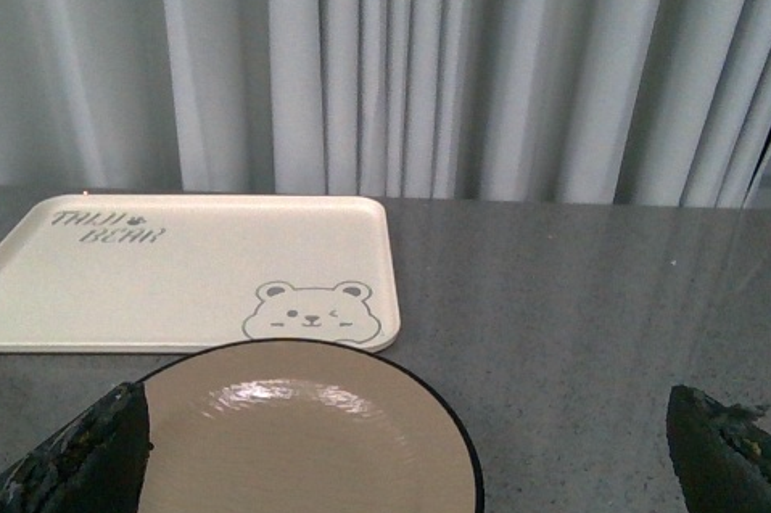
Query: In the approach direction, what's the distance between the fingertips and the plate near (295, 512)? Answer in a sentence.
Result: Along where the gripper points, the separation between its tips and the plate near (295, 512) is 160 mm.
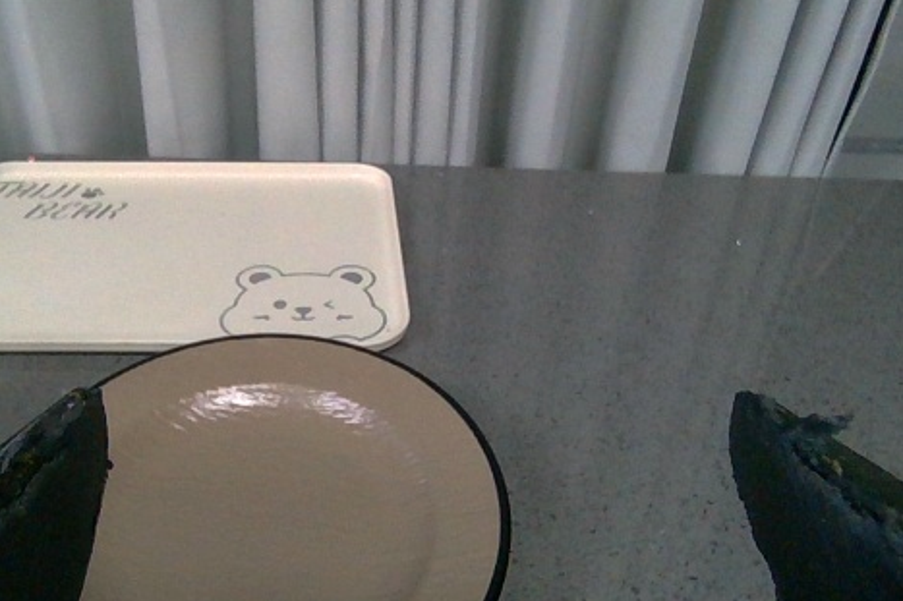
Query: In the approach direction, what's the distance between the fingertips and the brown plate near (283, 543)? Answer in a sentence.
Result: Along where the gripper points, the separation between its tips and the brown plate near (283, 543) is 160 mm.
